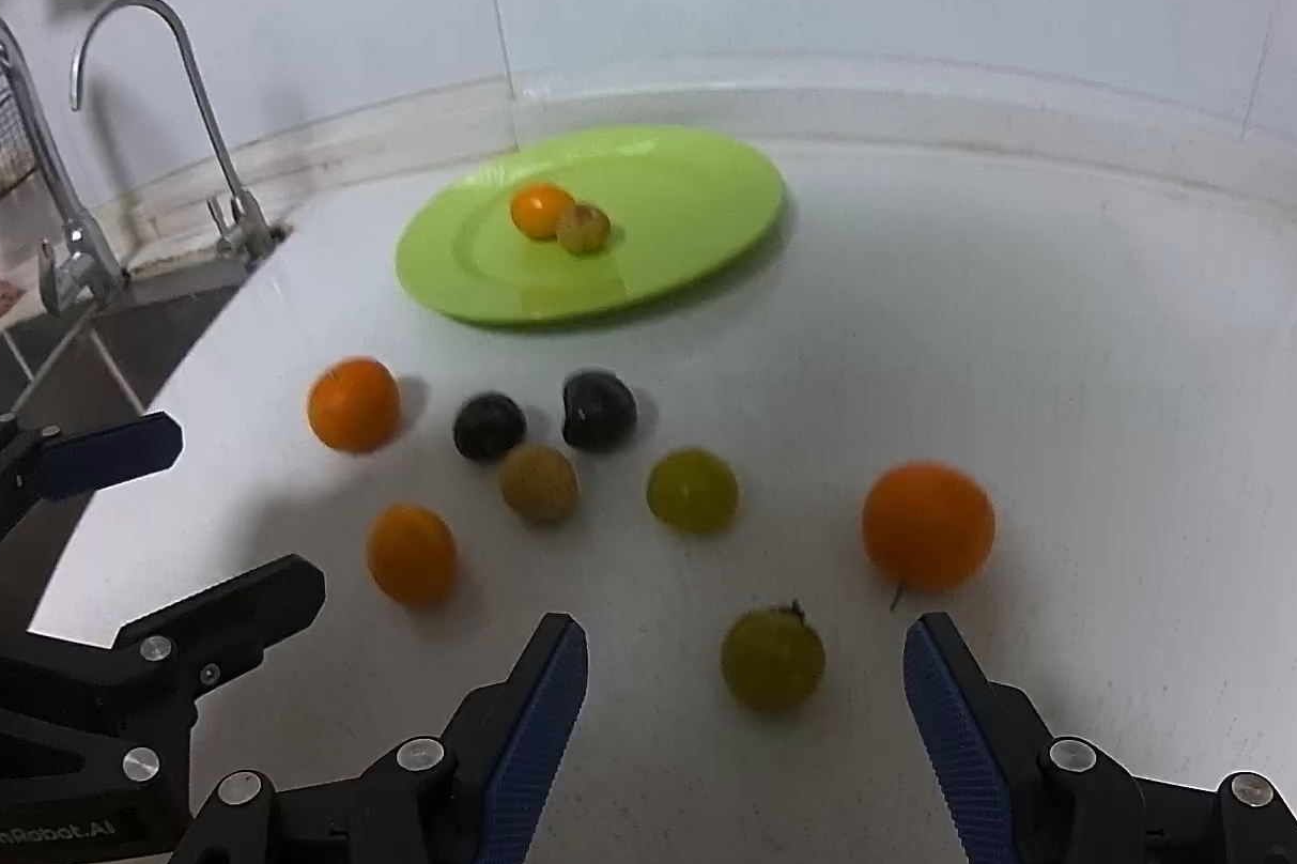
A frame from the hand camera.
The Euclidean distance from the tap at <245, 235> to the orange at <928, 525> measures 0.515 m.
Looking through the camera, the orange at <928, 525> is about 0.174 m away.
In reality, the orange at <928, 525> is 0.038 m wide.
